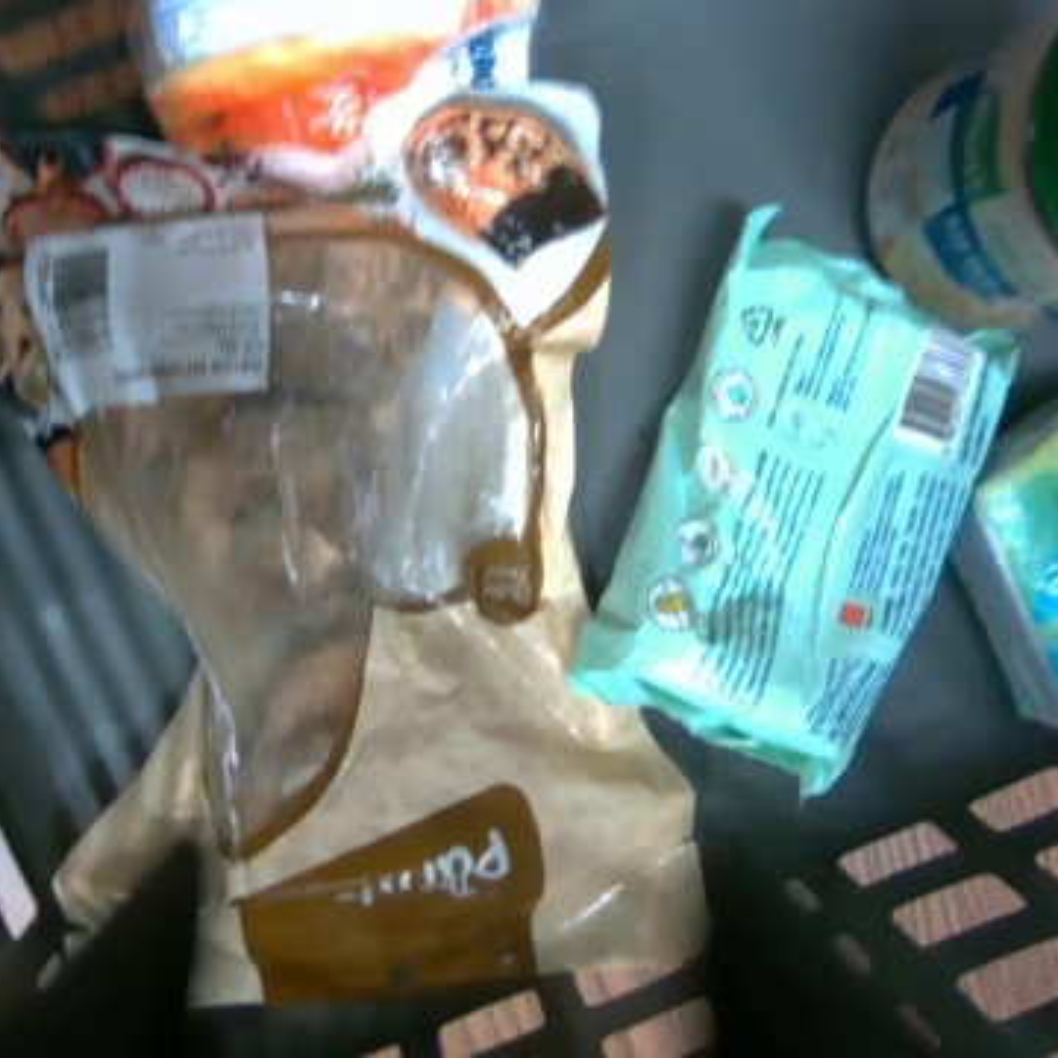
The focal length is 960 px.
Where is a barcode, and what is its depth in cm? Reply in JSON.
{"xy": [947, 357], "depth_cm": 22.8}
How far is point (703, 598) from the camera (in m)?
0.215
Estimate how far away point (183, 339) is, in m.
0.187
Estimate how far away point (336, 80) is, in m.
0.183
